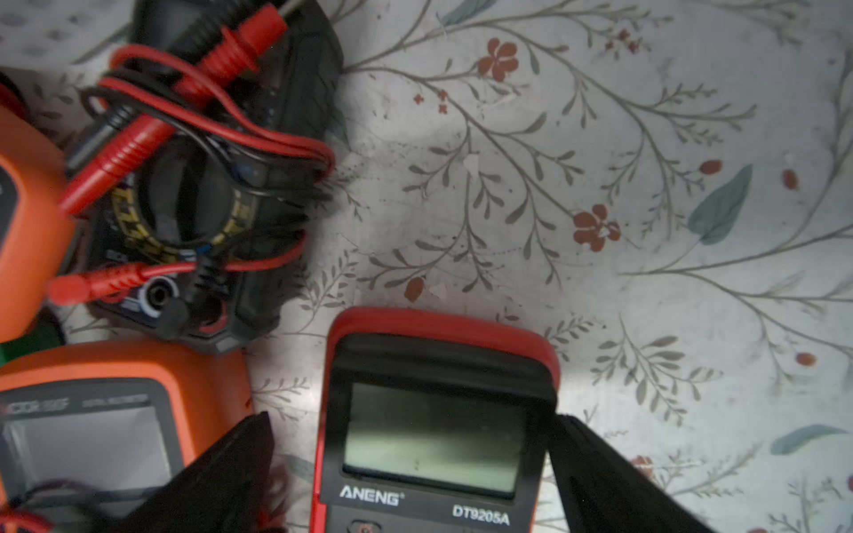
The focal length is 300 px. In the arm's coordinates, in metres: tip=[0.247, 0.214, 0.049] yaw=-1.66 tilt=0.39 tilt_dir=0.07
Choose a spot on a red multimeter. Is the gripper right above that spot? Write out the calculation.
Red multimeter: at (434, 443)
Going straight down, the gripper lands at: (418, 414)
Gap right in the picture ≈ 0.006 m
Gap up in the picture ≈ -0.010 m
Picture right, in the arm's axes = (cos(yaw), sin(yaw)) = (cos(-1.66), sin(-1.66)) = (-0.089, -0.996)
Picture up, in the arm's axes = (-sin(yaw), cos(yaw)) = (0.996, -0.089)
Move = gap right * picture right + gap up * picture up = 0.006 * (-0.089, -0.996) + (-0.010) * (0.996, -0.089) = (-0.010, -0.005) m
New position = tip + move = (0.247, 0.214) + (-0.010, -0.005) = (0.237, 0.209) m
Length of the move = sqrt((-0.010)^2 + (-0.005)^2) = 0.011 m
Lined up (within 0.02 m)? 0.011 < 0.02, so yes
